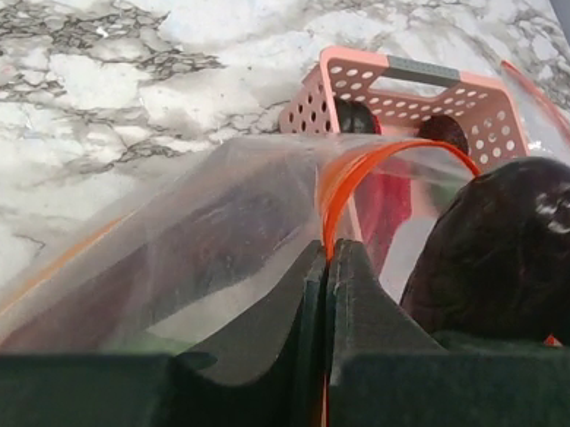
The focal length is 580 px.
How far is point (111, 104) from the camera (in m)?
0.39
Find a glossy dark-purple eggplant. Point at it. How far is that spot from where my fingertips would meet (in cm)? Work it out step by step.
Where the fingertips would meet: at (332, 253), depth ≈ 14.9 cm
Glossy dark-purple eggplant: at (509, 255), depth ≈ 13.6 cm
Ahead = object depth - fingertip depth = 13.6 - 14.9 = -1.3 cm
Right of the fingertips ≈ 4.3 cm
Down from the fingertips ≈ -0.1 cm
Distance = √(ahead² + right² + down²) = √((-1.3)² + 4.3² + (-0.1)²) = 4.5 cm
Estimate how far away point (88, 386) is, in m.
0.03
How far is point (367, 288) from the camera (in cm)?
10.6
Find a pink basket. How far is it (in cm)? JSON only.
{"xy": [347, 72], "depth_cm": 42.9}
